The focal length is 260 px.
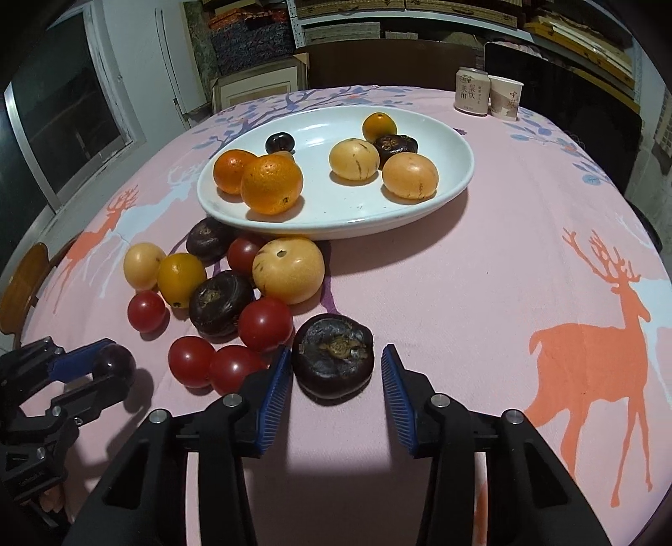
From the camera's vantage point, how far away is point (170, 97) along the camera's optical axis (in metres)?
0.932

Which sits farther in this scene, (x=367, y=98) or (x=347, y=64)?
(x=347, y=64)

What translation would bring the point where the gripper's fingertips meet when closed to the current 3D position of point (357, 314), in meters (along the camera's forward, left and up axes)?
(0.016, -0.010, 0.021)

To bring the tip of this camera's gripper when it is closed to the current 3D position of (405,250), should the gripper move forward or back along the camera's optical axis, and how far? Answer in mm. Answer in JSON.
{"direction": "forward", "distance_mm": 40}

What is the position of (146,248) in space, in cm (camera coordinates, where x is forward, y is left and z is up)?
(15.8, 14.7, 2.9)

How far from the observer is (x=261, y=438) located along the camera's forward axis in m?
0.064

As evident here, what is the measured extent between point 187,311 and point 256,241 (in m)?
0.072

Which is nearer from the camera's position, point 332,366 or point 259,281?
point 332,366

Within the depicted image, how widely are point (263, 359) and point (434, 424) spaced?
8.5 centimetres

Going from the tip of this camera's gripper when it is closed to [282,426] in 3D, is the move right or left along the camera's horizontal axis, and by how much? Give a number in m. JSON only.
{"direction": "left", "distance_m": 0.028}

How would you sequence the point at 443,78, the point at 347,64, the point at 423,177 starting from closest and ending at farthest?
the point at 423,177 → the point at 443,78 → the point at 347,64

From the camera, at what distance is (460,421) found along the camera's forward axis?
65 mm

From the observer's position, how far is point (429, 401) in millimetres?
77

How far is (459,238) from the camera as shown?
0.170 metres

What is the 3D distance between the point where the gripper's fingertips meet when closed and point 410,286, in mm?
60

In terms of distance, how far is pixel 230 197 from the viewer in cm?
21.0

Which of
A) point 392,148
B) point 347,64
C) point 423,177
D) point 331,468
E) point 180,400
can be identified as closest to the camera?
point 331,468

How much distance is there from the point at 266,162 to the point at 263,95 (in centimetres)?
139.1

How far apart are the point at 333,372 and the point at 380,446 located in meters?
0.042

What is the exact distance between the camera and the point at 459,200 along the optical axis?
0.195m

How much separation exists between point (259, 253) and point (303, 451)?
107mm

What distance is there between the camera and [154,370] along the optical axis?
5.30 inches

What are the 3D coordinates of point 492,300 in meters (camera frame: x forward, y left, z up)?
(0.137, -0.094, -0.008)

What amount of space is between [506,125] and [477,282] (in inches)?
15.08

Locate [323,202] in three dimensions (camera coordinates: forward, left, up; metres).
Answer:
(0.198, 0.012, 0.067)

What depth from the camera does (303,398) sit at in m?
0.120

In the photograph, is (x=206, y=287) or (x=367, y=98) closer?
(x=206, y=287)
